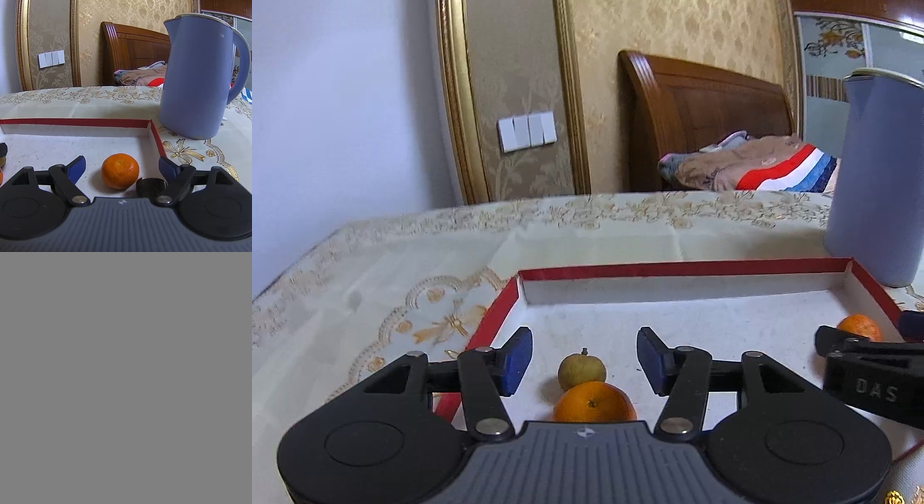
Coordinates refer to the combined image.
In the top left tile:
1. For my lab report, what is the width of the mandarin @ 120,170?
approx. 4.4 cm
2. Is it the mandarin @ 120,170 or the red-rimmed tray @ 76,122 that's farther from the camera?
the red-rimmed tray
